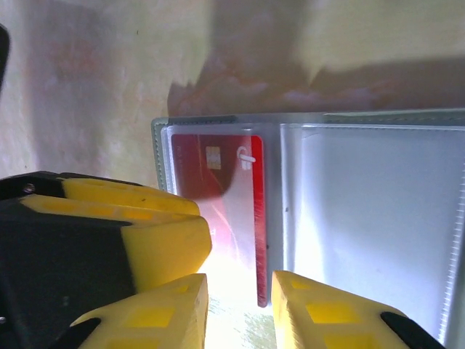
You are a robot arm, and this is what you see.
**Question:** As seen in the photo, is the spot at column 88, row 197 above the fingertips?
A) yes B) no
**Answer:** A

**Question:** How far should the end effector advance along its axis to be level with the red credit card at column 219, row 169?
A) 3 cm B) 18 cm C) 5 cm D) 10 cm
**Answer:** C

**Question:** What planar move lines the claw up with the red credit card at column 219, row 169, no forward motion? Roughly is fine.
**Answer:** left: 1 cm, up: 2 cm

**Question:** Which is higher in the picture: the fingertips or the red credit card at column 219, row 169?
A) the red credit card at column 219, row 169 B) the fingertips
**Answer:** A

